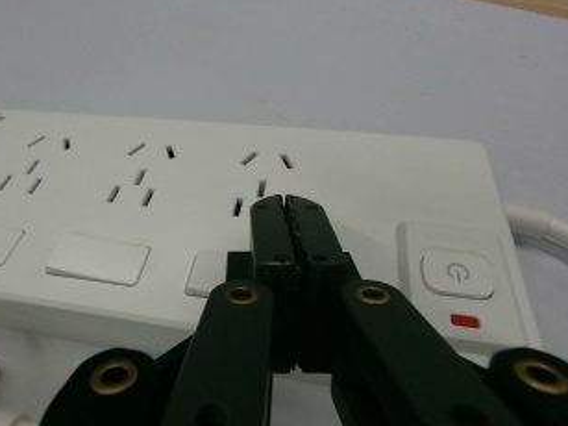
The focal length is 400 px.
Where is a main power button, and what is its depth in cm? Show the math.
Pixel: (456, 271)
Endpoints: (422, 274), (491, 274)
Size in the image = 491 - 422 = 69 px
Actual size ≈ 1.8 cm
Depth = focal length * actual size / size in the image = 400 * 1.8 / 69 = 10.4 cm
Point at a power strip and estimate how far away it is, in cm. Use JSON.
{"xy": [60, 226], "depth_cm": 13.0}
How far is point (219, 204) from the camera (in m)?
0.131
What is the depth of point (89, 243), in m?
0.123
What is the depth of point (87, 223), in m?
0.130
